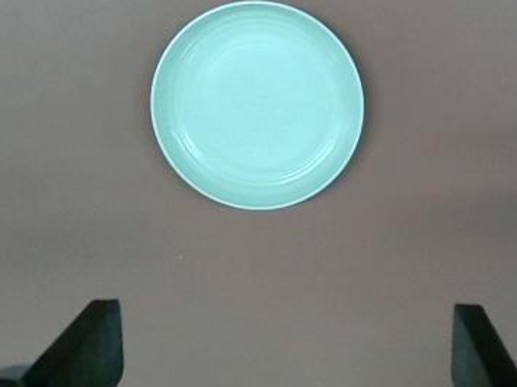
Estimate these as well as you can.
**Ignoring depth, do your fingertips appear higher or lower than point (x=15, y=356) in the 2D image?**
higher

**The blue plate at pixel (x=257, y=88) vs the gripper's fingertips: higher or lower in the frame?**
higher

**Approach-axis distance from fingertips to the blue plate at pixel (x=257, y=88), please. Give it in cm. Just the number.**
38.6

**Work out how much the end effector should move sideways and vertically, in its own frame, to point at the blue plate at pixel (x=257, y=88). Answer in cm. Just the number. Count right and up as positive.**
[-5.6, 3.8]

